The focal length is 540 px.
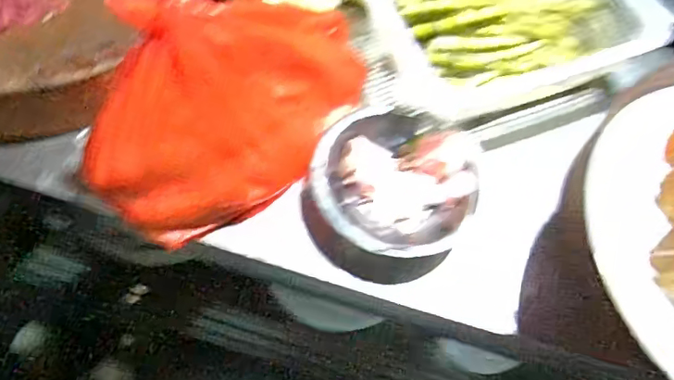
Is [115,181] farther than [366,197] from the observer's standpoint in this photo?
No

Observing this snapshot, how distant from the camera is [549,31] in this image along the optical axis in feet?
2.171

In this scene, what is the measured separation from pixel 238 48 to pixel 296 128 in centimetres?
10.4

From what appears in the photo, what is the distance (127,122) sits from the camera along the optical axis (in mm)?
461

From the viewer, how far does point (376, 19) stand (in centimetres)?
63.0

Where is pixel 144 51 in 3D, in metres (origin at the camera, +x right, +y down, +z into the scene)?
(-0.158, -0.114, 0.447)

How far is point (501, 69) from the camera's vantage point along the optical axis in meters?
0.627

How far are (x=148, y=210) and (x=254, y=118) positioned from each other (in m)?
0.128

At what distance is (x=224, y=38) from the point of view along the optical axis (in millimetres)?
462

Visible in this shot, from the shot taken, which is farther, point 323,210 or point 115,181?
point 323,210

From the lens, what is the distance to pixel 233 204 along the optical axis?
521 millimetres

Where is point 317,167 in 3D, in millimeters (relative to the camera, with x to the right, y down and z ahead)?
(-19, -23, 533)

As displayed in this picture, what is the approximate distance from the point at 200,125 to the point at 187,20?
8.8cm

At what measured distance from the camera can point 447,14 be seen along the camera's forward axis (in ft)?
2.089

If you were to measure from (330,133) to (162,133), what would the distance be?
170 millimetres

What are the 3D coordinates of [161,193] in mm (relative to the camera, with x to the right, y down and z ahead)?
(-157, 3, 489)

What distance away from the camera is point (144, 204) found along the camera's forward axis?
495 millimetres

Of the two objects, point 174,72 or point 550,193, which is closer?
point 174,72

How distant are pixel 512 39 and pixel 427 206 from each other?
0.256 meters

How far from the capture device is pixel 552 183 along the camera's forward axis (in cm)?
60.0

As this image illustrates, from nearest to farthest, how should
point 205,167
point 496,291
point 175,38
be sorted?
point 175,38
point 205,167
point 496,291

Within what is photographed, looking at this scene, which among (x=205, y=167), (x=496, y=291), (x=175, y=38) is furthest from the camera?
(x=496, y=291)

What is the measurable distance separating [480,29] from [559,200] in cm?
22.7
